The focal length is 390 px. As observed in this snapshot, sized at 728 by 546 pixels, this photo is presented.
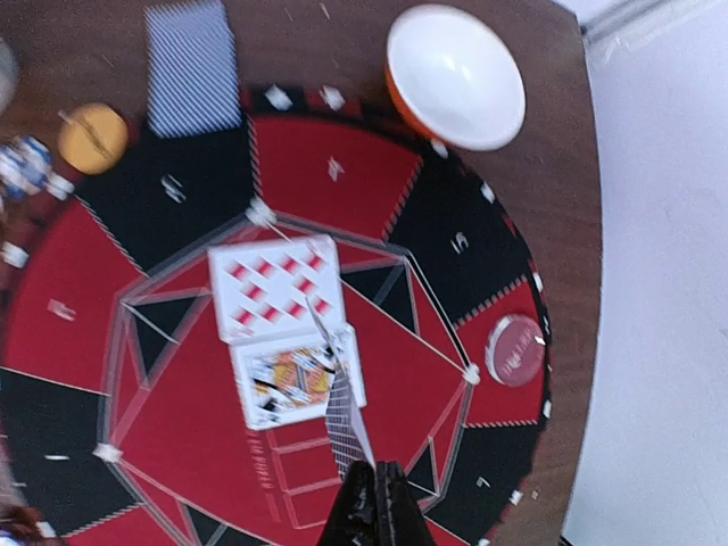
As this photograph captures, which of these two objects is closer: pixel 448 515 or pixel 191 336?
pixel 191 336

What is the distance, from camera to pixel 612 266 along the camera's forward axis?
422 mm

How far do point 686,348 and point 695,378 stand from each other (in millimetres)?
34

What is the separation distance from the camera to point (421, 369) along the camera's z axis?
291 millimetres

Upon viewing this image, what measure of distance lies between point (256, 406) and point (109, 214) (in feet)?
0.55

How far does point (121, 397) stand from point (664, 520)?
53.4cm

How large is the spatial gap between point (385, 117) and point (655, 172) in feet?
1.11

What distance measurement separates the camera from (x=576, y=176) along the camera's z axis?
36.5cm

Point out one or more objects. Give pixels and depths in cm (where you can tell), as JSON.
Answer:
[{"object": "court card", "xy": [297, 381], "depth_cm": 25.9}, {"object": "orange-rimmed bowl", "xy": [455, 74], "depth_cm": 29.1}, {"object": "single card", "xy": [349, 424]}]

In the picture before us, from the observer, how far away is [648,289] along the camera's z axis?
0.37 meters

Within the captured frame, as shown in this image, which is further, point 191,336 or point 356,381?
point 356,381

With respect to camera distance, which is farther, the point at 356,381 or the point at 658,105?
the point at 658,105

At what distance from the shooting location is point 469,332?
0.31 metres

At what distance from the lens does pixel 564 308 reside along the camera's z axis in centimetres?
34.9

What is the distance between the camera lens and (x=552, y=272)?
0.34 m

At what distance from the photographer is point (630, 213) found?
15.70 inches

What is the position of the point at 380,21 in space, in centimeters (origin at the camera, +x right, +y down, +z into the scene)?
(1.0, -22.0, 29.5)

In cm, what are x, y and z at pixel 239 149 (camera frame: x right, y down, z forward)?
(-9.0, -8.4, 25.1)
